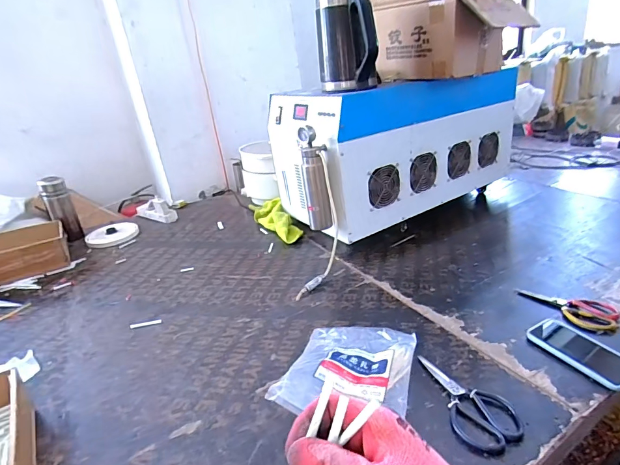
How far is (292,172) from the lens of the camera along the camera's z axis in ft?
3.90

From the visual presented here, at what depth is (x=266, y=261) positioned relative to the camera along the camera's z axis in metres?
1.11

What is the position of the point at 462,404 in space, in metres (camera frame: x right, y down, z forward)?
(0.236, 0.265, 0.575)

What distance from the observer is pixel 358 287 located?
917mm

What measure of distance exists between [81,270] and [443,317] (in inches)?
40.12

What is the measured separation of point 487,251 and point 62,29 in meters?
1.83

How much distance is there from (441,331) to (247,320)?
41.5cm

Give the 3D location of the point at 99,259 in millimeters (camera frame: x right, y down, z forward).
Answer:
(-628, 82, 1244)

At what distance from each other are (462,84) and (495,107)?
0.690 feet

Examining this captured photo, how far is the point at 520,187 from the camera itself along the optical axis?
4.610 feet

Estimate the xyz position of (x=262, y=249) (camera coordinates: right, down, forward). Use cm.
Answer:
(-13.8, 5.1, 117.3)

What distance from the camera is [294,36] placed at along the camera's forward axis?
5.608 feet

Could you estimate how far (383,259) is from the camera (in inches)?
40.66

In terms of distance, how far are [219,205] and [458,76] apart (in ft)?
3.22

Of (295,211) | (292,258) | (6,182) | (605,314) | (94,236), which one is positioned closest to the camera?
(605,314)

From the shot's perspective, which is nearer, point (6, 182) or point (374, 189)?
point (374, 189)

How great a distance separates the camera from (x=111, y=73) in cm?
178.9

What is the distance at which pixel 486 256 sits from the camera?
1.00 metres

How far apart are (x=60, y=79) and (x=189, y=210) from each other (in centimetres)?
81.2

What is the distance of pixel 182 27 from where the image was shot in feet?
4.89

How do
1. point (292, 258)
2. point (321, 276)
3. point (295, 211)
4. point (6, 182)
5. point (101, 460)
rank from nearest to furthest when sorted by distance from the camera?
point (101, 460), point (321, 276), point (292, 258), point (295, 211), point (6, 182)

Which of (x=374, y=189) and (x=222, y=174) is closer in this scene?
(x=374, y=189)

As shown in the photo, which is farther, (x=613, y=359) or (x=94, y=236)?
(x=94, y=236)
